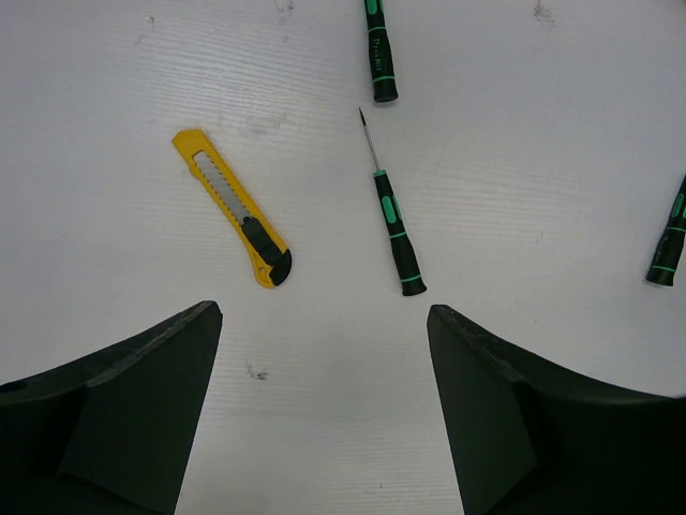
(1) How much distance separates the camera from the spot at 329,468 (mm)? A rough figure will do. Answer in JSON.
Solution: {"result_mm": 347}
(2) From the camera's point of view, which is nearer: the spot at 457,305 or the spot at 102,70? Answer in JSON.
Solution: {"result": "spot at 102,70"}
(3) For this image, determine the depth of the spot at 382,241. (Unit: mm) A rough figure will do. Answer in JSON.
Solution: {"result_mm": 326}
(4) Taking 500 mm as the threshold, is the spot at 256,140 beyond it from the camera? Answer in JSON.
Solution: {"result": false}
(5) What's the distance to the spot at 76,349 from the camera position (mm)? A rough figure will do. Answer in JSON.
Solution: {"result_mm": 307}
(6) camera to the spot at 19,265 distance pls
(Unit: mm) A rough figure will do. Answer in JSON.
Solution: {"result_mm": 294}
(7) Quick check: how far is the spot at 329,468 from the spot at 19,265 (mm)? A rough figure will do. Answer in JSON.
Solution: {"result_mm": 282}
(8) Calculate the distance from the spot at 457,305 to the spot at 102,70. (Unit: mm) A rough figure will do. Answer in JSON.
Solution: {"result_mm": 313}
